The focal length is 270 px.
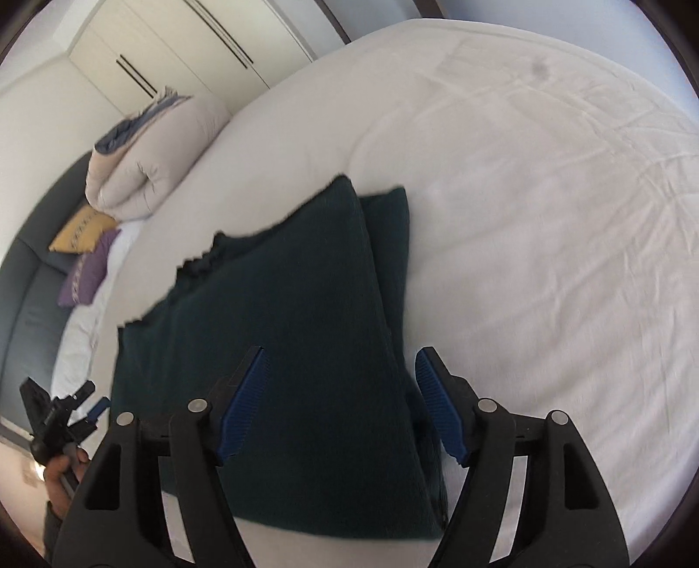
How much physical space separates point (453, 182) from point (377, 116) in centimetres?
26.5

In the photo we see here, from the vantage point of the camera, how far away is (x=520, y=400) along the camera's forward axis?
14.8 centimetres

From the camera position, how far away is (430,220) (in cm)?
26.4

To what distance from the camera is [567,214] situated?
0.613ft

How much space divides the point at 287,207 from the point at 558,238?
1.208ft

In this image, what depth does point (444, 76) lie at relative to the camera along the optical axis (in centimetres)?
41.9

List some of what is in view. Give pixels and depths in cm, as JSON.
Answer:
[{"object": "rolled duvet", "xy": [153, 166], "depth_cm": 81.4}]

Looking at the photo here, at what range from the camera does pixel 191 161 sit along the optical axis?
1000 millimetres

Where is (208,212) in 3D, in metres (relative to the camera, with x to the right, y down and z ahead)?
(-0.340, -0.171, 0.597)

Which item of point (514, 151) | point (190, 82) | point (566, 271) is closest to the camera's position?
point (566, 271)

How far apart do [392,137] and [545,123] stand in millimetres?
237

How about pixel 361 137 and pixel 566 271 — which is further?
pixel 361 137

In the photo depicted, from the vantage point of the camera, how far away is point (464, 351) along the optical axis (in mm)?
188

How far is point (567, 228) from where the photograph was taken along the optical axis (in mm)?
182

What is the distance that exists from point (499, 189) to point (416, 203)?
0.303 feet

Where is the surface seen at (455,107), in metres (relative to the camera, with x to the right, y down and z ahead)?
(0.173, -0.277, 0.345)

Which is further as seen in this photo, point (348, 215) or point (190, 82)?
point (190, 82)

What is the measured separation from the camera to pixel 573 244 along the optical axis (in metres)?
0.17
